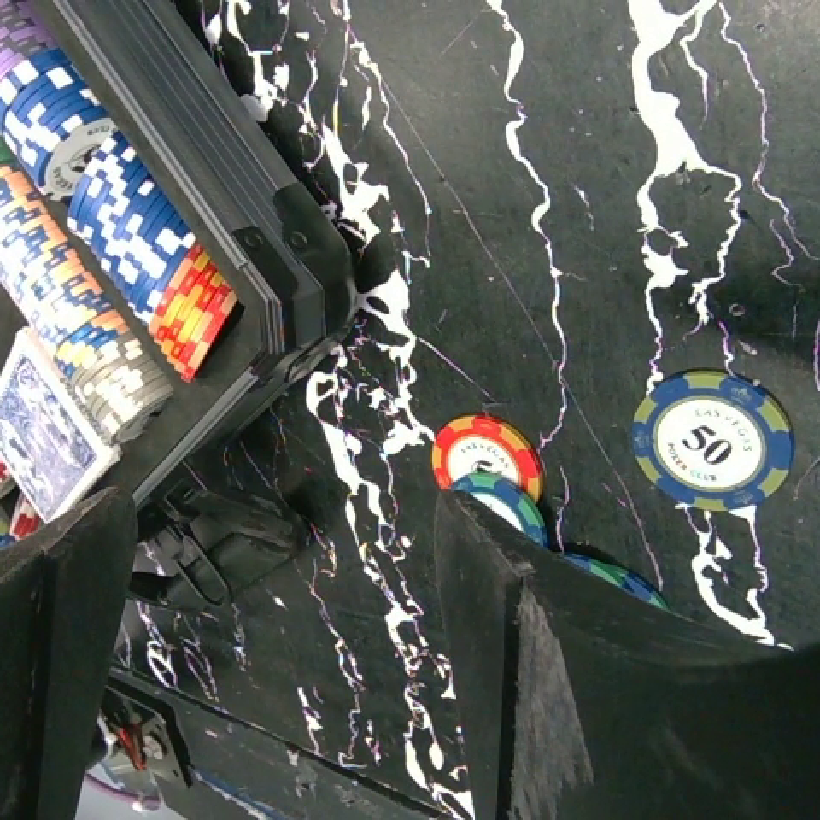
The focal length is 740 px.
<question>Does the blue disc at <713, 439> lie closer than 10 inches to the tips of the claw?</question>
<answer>Yes</answer>
